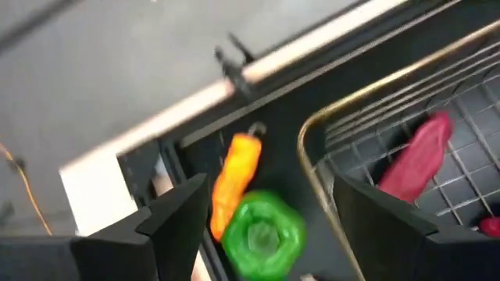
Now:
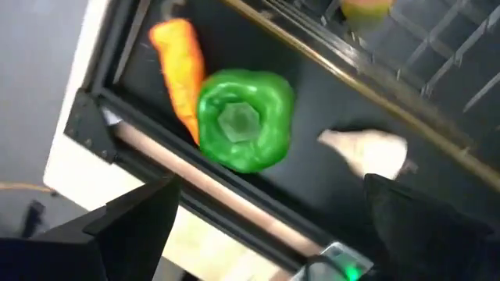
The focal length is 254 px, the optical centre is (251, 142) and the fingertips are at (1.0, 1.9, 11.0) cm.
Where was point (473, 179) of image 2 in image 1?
out of view
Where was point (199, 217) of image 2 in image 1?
out of view
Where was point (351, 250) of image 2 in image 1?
out of view
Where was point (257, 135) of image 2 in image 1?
[270, 255]
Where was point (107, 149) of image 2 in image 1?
[139, 186]
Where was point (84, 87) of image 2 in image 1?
[159, 136]
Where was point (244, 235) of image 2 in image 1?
out of view
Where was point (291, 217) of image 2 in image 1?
out of view
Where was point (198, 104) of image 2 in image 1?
[240, 206]
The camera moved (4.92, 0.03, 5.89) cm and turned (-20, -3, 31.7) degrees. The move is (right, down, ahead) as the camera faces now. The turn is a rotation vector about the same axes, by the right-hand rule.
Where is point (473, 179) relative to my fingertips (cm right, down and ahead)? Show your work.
Match in image 1: out of view, so can't triangulate
Depth ≈ 22.9 cm
Right of the camera ≈ 20.3 cm
Down from the camera ≈ 3.4 cm
From the fingertips = (right, down, depth) - fingertips = (20.3, 3.4, 22.9) - (1.0, 1.9, 11.0) = (19.3, 1.5, 11.9) cm
Between the fingers? no
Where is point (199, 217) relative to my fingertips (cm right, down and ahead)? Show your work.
Match in image 1: out of view, so can't triangulate
Depth ≈ 28.3 cm
Right of the camera = (x - centre x) * depth / focal length = (199 - 251) * 28.3 / 254 = -5.8 cm
Down from the camera = (y - centre y) * depth / focal length = (217 - 142) * 28.3 / 254 = 8.4 cm
From the fingertips = (right, down, depth) - fingertips = (-5.8, 8.4, 28.3) - (1.0, 1.9, 11.0) = (-6.8, 6.5, 17.3) cm
Between the fingers? no
